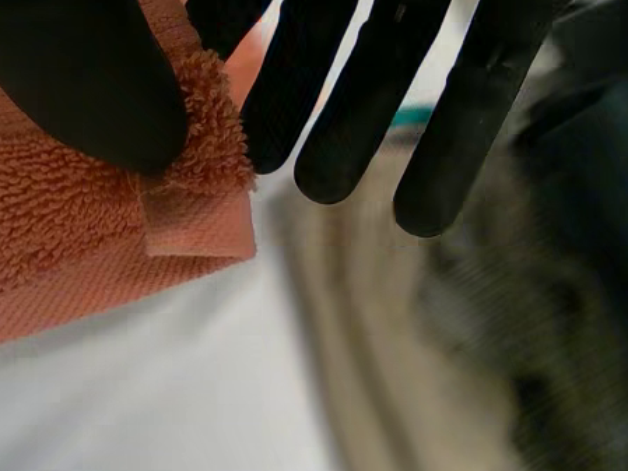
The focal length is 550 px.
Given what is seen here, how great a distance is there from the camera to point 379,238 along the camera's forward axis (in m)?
0.23

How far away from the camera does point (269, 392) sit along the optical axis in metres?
0.24

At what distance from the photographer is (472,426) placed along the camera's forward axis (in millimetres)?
236

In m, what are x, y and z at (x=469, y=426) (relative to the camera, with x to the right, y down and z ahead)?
(0.063, 0.079, 0.235)

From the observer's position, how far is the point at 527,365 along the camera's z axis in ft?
0.77

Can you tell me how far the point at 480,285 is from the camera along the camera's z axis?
22.5cm

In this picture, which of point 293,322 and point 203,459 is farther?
point 293,322

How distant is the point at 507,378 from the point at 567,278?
0.05 metres

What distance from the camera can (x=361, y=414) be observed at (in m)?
0.24

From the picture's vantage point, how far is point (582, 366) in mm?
224

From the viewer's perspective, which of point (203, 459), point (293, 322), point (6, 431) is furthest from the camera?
point (293, 322)

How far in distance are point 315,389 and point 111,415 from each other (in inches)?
4.14

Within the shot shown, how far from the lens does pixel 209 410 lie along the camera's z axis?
0.700 feet

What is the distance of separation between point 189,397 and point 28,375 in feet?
0.20

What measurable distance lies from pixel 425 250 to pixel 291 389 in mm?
87

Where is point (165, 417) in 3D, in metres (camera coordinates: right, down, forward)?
(-0.054, 0.066, 0.199)

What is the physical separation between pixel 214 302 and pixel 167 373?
0.04m

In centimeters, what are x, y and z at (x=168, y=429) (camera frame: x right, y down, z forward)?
(-5.3, 7.1, 19.8)

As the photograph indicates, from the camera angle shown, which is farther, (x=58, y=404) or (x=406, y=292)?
(x=406, y=292)

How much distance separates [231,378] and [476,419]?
103mm

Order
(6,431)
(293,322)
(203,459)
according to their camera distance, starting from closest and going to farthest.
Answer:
(6,431), (203,459), (293,322)

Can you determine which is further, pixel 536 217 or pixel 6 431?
pixel 536 217

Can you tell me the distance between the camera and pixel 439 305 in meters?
0.23
